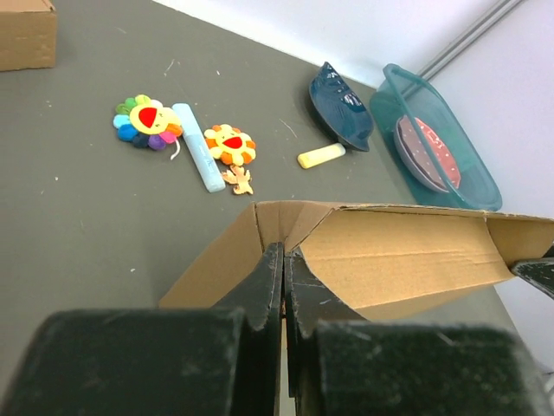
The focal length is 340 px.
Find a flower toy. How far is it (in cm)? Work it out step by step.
Location: (144, 123)
Endpoints: (116, 112), (179, 135)
Size in pixels = √((179 − 116)² + (135 − 112)²) = 67 px
Real size ≈ 6.9 cm
Distance from the camera = focal length × real size / size in pixels = 340 × 6.9 / 67 = 35.0 cm
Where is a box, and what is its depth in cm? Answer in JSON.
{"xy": [28, 21], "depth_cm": 29.7}
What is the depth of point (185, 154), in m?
0.396
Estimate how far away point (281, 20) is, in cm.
62.3
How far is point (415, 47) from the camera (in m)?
0.793
